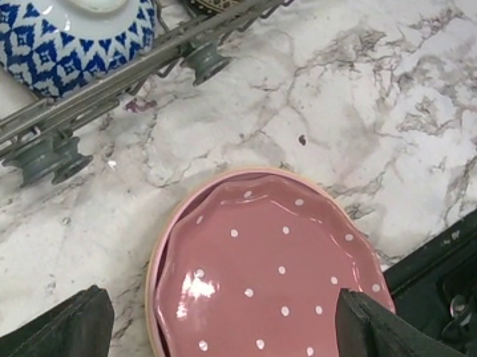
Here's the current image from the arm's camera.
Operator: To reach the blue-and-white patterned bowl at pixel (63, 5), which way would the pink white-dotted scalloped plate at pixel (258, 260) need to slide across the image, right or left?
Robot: Left.
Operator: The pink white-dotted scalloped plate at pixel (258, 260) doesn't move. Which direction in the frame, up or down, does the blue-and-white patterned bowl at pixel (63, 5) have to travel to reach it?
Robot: Down.
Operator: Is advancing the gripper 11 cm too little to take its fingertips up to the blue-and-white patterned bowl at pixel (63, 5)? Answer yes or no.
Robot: Yes.
